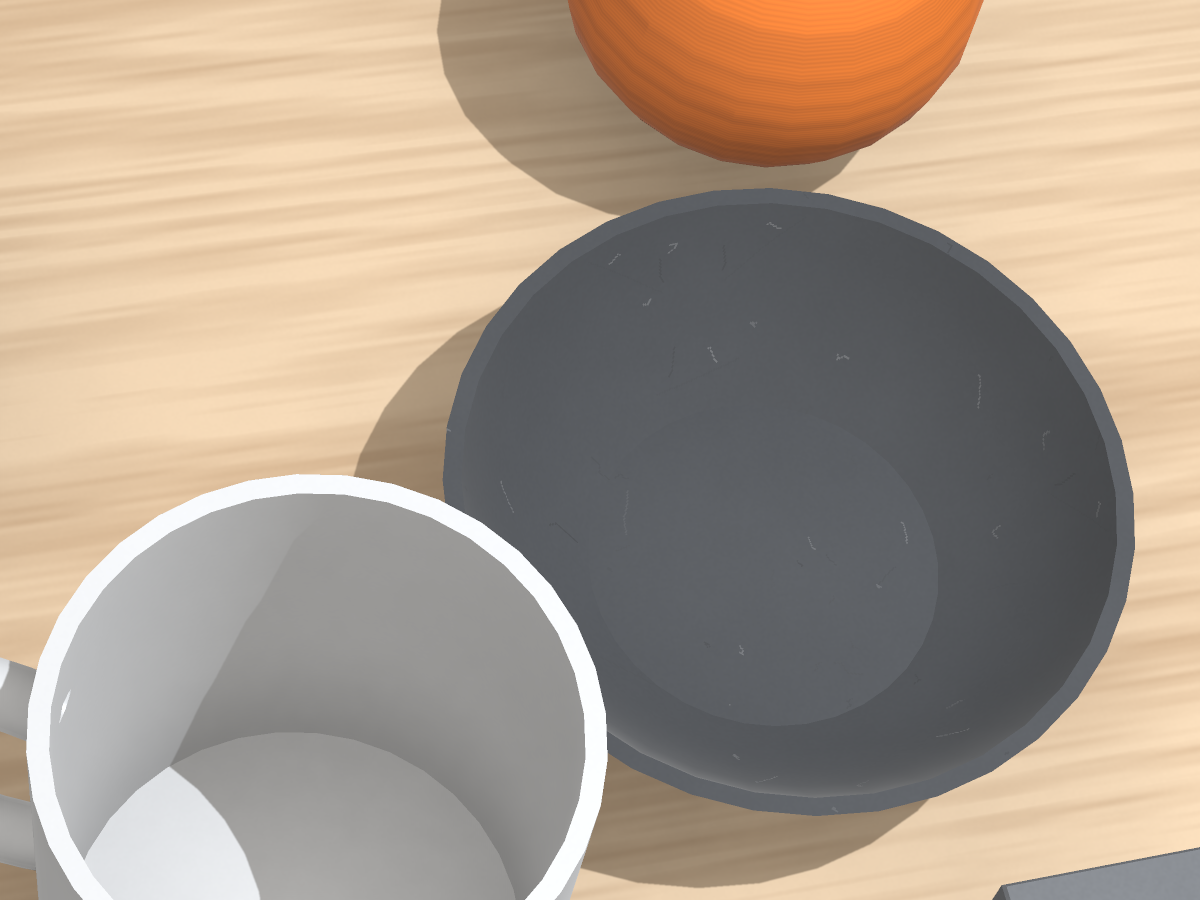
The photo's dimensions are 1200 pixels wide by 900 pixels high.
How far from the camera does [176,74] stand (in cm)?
60.1

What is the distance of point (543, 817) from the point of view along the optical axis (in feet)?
1.630

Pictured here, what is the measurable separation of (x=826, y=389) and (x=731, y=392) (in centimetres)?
1.7

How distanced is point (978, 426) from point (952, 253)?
1.19 inches

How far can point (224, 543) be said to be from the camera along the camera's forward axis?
1.550 ft

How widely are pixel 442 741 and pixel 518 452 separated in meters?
0.055

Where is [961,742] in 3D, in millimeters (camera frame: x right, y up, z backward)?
(58, -47, -535)

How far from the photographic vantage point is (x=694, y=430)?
0.576 metres

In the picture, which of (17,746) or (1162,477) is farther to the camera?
(1162,477)

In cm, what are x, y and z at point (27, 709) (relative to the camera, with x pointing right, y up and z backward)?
(-7.8, -3.6, -45.9)

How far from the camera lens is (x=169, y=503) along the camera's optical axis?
562 millimetres

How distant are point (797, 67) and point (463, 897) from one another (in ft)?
0.485

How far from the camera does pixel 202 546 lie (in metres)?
0.470

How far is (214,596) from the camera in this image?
0.487m

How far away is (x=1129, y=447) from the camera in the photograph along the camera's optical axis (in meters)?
0.589

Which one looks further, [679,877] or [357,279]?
[357,279]

